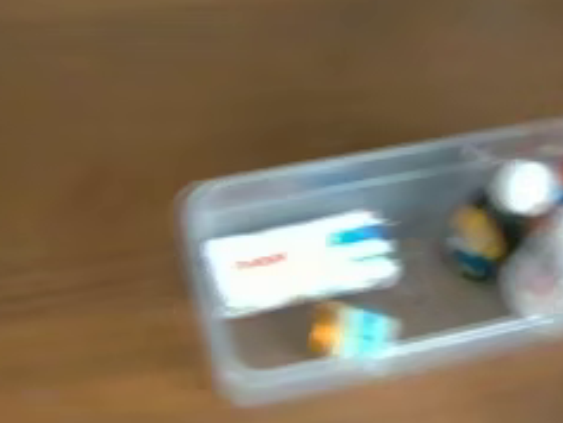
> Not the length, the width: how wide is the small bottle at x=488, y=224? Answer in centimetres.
4.1cm
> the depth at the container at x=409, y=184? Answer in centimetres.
55.0cm
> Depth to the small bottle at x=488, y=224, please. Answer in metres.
0.529m
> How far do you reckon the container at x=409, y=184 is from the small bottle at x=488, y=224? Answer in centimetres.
6.0cm
